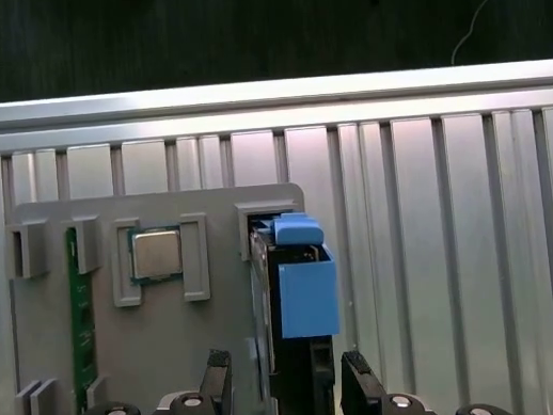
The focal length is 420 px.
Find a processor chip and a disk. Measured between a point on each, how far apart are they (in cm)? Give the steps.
Processor chip: pixel (155, 253), depth ≈ 28.6 cm
Disk: pixel (300, 291), depth ≈ 14.8 cm
Offset across the image ≈ 8.5 cm
Depth offset = 28.6 - 14.8 = 13.8 cm
Straight-line distance = √(offset across the image² + depth offset²) = √(8.5² + 13.8²) = 16.2 cm
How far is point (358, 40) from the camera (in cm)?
112.5
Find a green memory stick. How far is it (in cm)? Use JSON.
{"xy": [81, 307], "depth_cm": 27.6}
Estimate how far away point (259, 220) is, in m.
0.291
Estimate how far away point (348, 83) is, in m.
0.312
